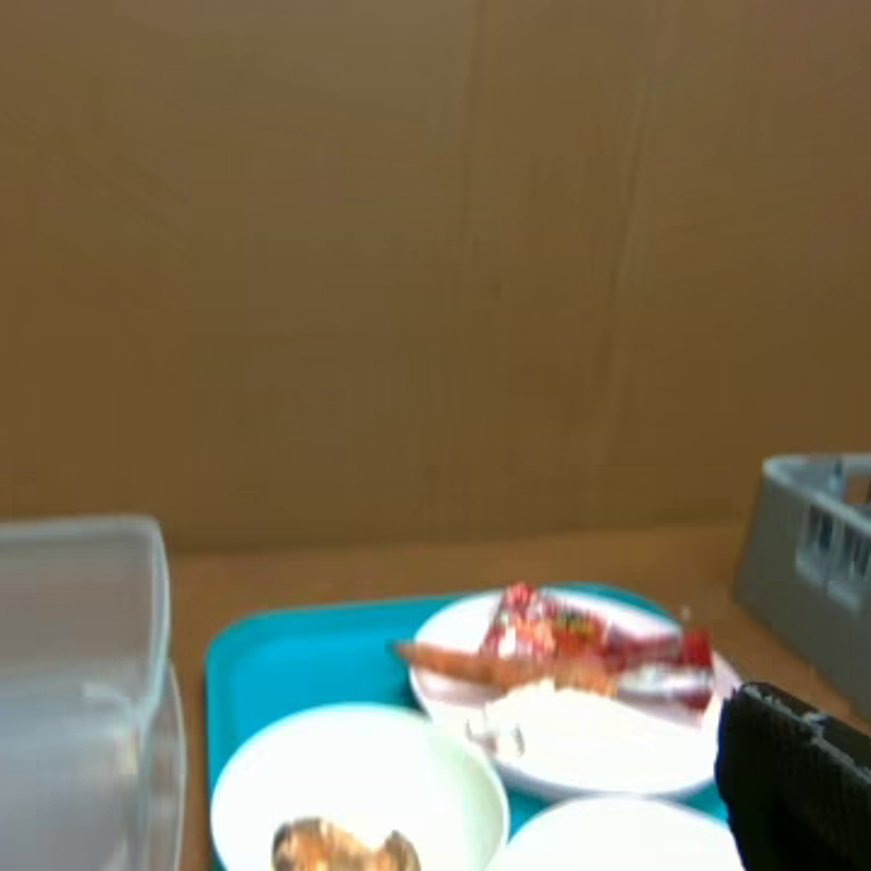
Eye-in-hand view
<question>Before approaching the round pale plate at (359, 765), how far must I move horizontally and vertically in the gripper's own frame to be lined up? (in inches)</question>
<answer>0.2 in right / 8.8 in down.</answer>
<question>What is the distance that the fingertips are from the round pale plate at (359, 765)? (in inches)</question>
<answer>~11.5 in.</answer>
